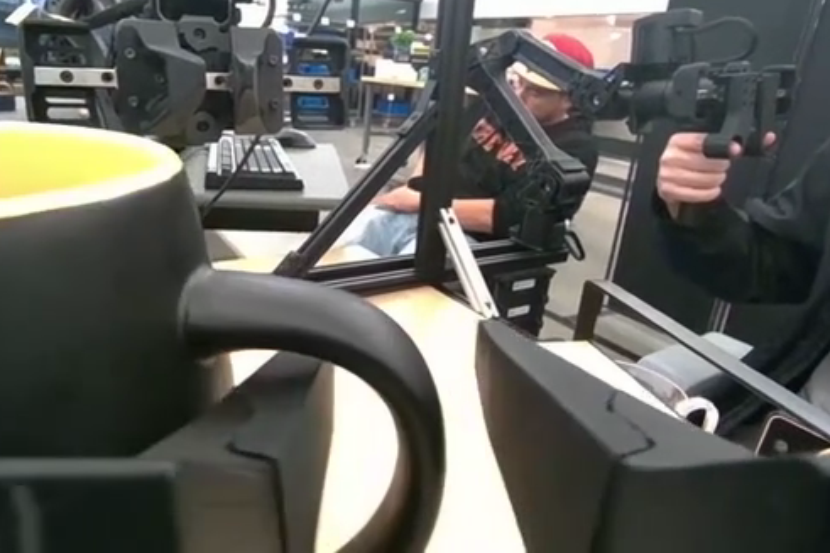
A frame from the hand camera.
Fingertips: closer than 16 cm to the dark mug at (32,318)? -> yes
